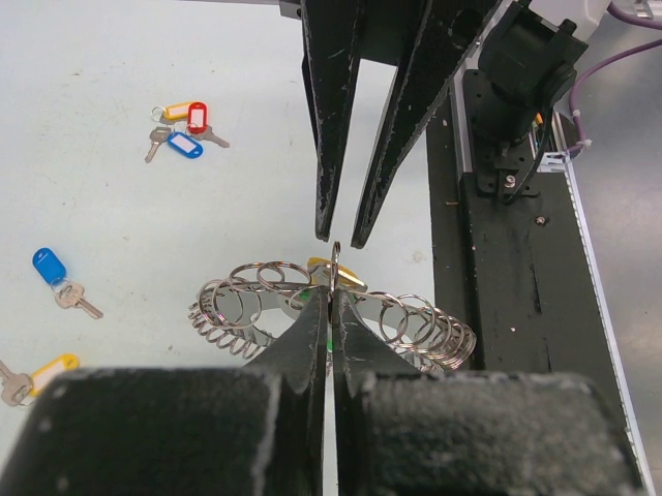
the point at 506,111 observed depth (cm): 44
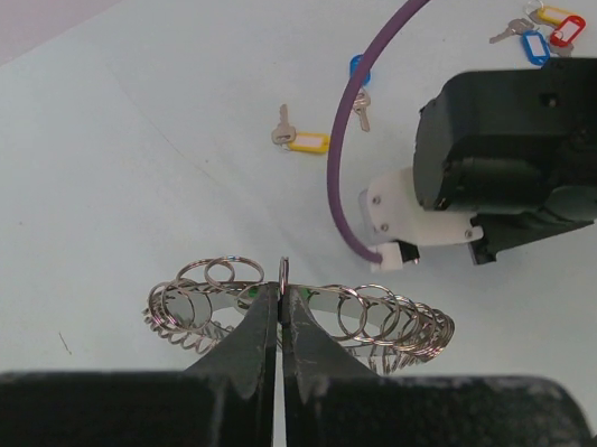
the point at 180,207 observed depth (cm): 43
